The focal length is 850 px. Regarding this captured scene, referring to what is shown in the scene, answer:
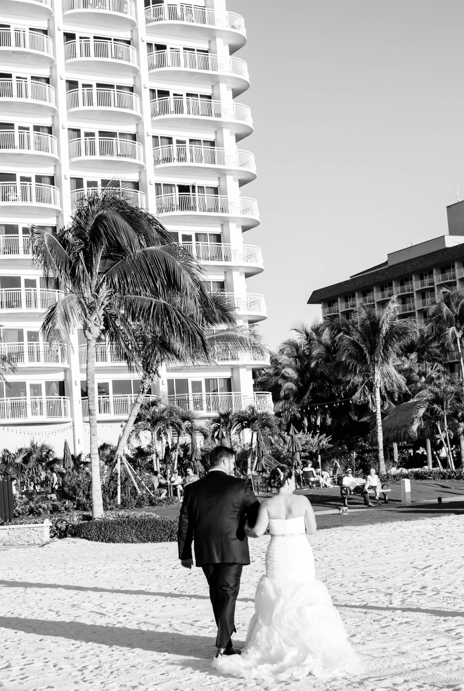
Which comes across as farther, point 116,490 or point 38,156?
point 38,156

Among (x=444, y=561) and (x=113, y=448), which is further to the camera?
(x=113, y=448)

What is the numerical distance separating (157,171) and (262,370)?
55.4 ft

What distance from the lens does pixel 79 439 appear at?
42.4m

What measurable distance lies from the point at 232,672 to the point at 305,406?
4271 cm

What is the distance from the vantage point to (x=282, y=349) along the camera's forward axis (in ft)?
187

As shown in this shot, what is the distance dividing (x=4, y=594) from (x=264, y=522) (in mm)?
6822

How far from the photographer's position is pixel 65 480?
28.3 metres

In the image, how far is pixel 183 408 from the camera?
39.1 metres

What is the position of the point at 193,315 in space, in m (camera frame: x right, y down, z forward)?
(-0.99, -0.78, 21.75)

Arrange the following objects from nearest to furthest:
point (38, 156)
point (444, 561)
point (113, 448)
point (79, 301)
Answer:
point (444, 561)
point (79, 301)
point (113, 448)
point (38, 156)

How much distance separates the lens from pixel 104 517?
20172 mm

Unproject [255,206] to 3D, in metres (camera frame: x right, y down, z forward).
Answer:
(1.36, -7.99, 48.66)

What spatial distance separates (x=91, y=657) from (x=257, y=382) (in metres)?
49.5

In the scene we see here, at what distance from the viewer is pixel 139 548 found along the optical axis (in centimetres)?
1720

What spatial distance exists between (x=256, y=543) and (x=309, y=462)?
52.7 ft

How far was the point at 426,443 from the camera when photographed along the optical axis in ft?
131

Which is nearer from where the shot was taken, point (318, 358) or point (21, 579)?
point (21, 579)

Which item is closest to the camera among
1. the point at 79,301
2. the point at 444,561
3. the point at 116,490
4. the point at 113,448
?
the point at 444,561

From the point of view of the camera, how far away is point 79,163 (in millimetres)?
44531

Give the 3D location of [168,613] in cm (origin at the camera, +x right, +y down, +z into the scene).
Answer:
(-69, 292, 924)

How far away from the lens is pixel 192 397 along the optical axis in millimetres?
44188

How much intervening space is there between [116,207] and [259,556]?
9.59m
